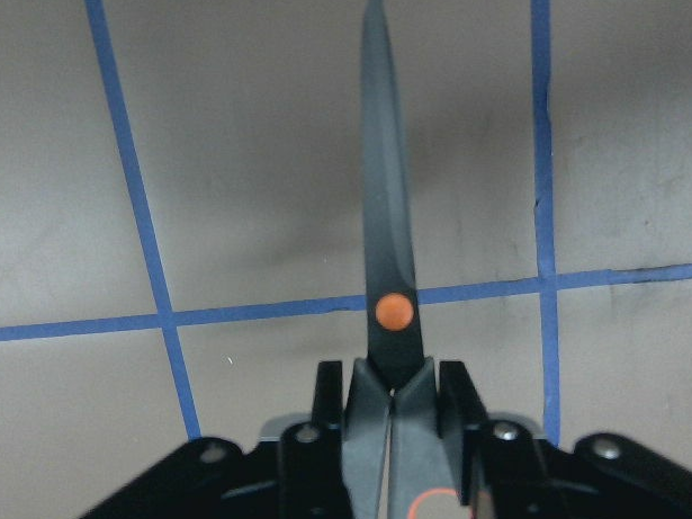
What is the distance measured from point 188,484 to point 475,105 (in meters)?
0.253

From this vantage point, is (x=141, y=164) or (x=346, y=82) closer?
(x=346, y=82)

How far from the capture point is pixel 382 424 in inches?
5.82

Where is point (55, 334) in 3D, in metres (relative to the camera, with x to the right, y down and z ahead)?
(-0.191, 0.050, 0.350)

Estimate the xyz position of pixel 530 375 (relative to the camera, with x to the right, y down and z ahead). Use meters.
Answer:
(0.118, 0.074, 0.333)

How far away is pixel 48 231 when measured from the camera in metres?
0.329

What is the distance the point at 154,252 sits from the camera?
12.92 inches

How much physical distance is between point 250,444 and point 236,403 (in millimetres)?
32

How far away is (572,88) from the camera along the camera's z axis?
11.17 inches

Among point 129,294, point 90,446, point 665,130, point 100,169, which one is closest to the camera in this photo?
point 665,130

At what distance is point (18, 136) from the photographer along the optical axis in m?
0.314

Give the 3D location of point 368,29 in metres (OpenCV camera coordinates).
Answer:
(0.006, -0.059, 0.136)

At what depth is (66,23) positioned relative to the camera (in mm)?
294

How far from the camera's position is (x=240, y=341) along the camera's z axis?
1.120 feet

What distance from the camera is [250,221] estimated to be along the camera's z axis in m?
0.318

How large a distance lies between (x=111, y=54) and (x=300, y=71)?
0.107m

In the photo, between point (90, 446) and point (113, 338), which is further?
point (90, 446)

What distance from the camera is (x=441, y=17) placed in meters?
0.279

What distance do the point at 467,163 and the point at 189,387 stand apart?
230 millimetres

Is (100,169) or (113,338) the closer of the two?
(100,169)

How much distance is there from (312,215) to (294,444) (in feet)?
0.714

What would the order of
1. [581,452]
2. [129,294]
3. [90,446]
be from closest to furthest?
[581,452] → [129,294] → [90,446]

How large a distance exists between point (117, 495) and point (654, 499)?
92mm
